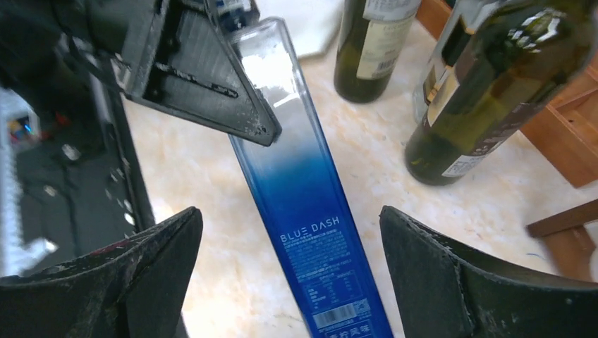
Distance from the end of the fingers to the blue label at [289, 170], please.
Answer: 2 inches.
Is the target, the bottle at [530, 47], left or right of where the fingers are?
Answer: The bottle at [530, 47]? right.
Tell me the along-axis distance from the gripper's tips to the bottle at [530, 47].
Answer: 4 inches ahead.
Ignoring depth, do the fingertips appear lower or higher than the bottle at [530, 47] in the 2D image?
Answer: The fingertips are lower in the 2D image.
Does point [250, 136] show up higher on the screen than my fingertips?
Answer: Yes.
